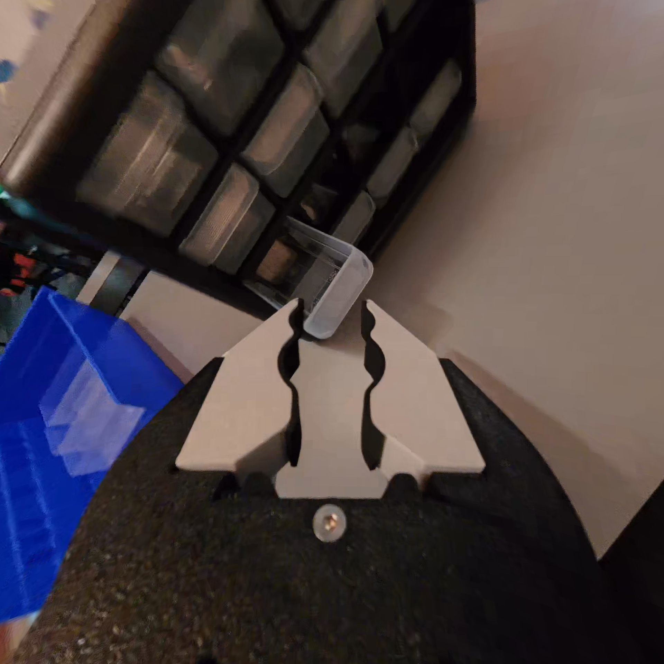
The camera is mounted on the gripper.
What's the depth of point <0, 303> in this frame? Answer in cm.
300.2 centimeters
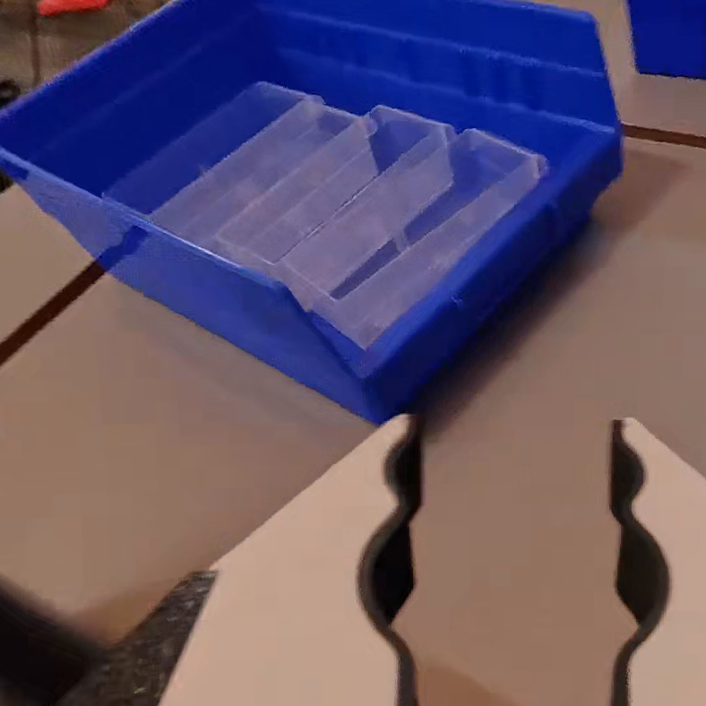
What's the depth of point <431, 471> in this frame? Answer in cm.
33.8 centimeters
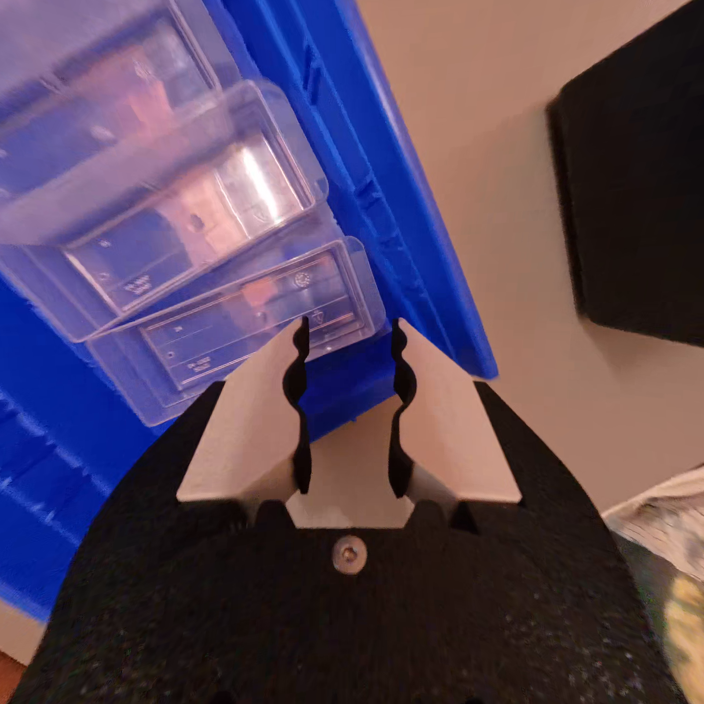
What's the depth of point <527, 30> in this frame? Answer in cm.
17.7 centimeters
